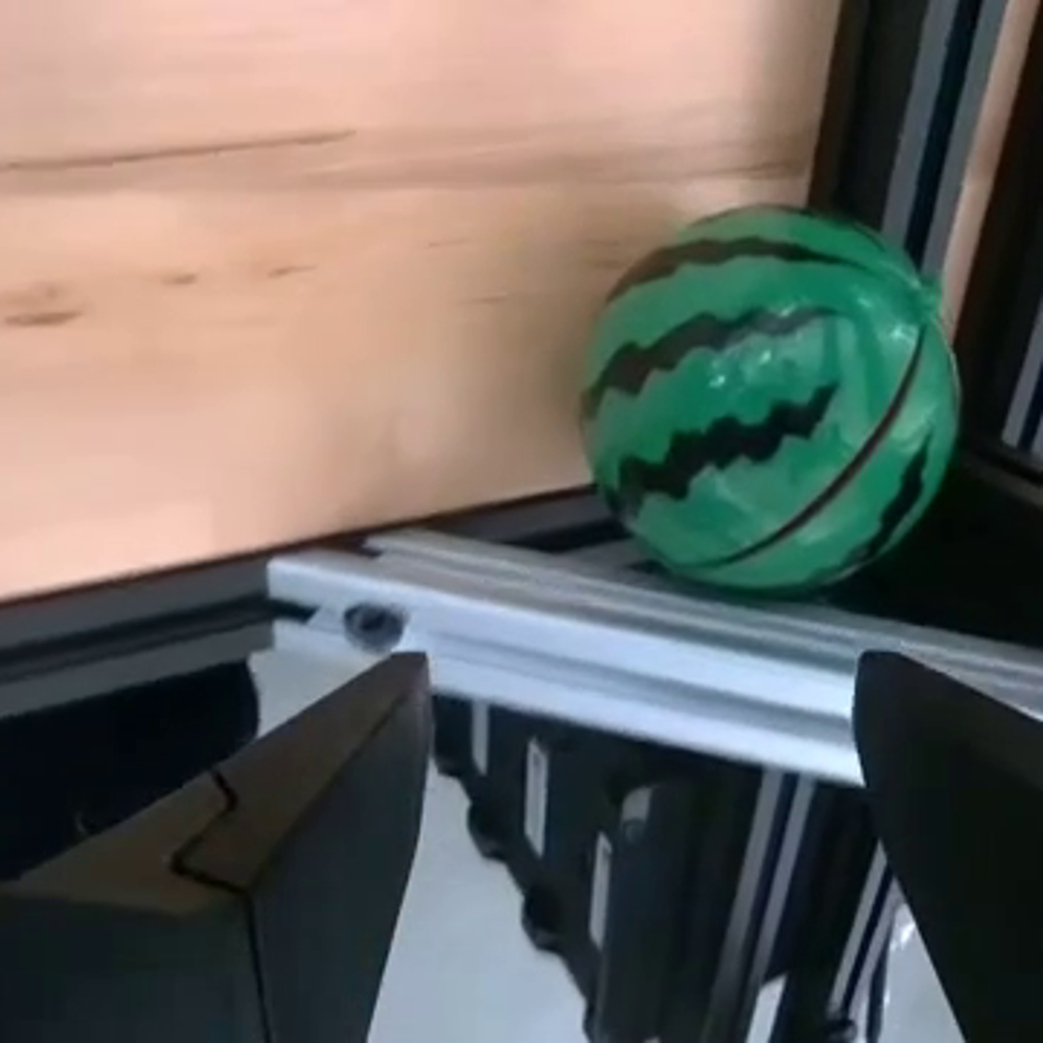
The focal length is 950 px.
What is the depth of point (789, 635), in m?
0.144
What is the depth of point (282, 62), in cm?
12.1
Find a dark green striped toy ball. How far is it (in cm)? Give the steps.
Location: (772, 366)
Opposite edges: (770, 207), (770, 589)
Apparent size = 589 - 207 = 382 px
Actual size ≈ 5.6 cm
Depth = focal length · actual size / apparent size = 950 · 5.6 / 382 = 13.9 cm
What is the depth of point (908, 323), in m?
0.130
